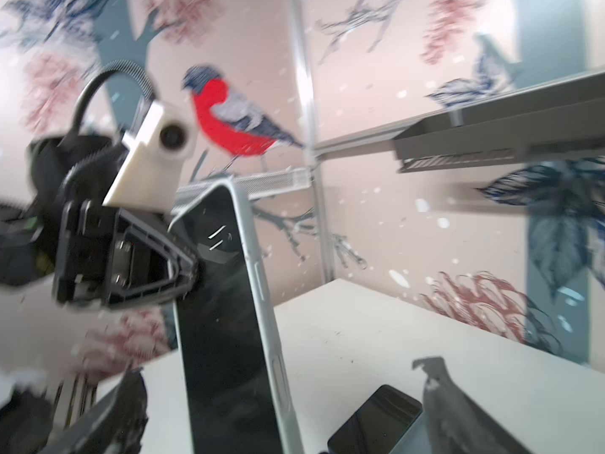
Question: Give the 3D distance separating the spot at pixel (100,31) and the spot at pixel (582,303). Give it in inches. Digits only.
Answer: 41.8

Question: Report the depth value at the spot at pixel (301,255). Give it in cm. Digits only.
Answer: 96.2

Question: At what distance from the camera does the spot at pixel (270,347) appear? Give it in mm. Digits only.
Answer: 125

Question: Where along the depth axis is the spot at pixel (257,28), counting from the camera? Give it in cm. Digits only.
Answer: 81.2

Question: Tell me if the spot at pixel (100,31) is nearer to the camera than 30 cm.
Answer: no

